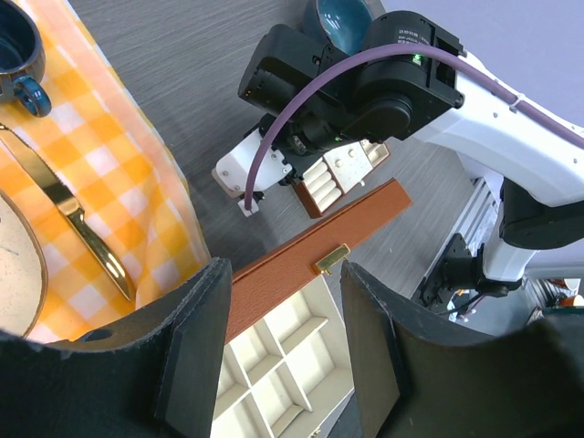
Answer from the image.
If the photo is cropped starting at the upper edge, would the gold knife at (41, 173) be removed before the blue cup at (21, 45)?
No
A hand reaching in from which edge of the photo is more likely to knock the blue cup at (21, 45), right or left?
Left
